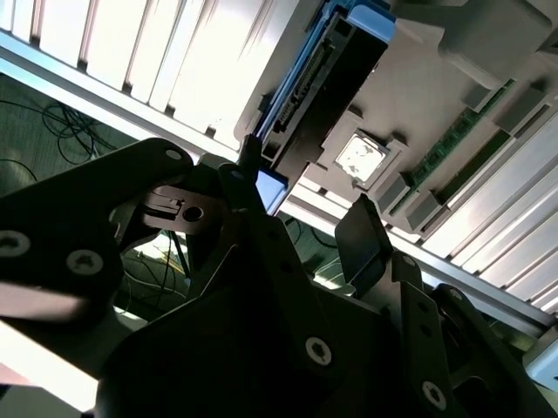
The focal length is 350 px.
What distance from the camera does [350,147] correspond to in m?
0.30

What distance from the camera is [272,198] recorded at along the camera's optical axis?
0.16 m

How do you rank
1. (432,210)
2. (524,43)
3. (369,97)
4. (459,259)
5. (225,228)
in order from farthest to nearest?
(459,259), (432,210), (369,97), (524,43), (225,228)

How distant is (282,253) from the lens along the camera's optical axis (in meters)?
0.08

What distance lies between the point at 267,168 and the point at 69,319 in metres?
0.10

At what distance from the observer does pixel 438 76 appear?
10.48 inches

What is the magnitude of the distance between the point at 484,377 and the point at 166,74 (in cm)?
29.4

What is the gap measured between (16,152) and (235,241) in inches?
61.36

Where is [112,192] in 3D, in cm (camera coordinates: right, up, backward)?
(-3.9, 0.3, -8.2)

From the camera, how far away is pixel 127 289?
166.3cm

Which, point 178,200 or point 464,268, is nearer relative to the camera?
point 178,200

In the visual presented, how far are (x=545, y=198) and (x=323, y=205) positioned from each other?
21.0cm

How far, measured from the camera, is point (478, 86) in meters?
0.27

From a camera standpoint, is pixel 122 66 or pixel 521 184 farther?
pixel 521 184

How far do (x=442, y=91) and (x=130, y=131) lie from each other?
0.894 feet

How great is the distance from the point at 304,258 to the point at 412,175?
1205 millimetres

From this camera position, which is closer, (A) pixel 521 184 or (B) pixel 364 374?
(B) pixel 364 374

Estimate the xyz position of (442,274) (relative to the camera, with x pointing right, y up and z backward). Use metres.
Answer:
(0.185, -0.076, -0.386)

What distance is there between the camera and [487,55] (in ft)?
0.43

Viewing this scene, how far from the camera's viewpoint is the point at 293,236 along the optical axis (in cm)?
141.9

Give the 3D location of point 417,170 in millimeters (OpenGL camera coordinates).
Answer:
(122, 32, -300)

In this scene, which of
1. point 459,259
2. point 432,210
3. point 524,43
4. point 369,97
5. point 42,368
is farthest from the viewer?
point 459,259

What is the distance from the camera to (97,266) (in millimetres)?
65
